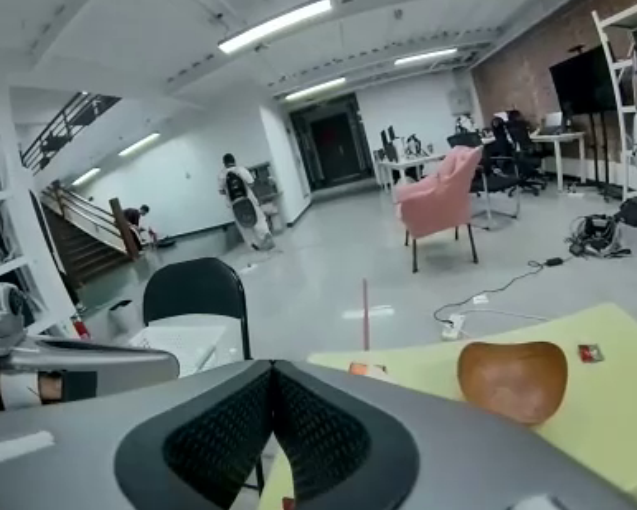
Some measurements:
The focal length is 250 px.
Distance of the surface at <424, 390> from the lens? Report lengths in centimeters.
approx. 55.0 centimeters
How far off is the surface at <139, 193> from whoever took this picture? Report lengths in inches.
approx. 176.5 inches
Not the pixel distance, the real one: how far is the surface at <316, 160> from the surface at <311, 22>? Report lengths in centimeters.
approx. 312.2 centimeters
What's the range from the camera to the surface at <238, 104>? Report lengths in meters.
approx. 3.860 meters
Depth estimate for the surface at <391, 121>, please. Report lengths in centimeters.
approx. 501.7 centimeters
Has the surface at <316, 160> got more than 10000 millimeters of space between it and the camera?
no
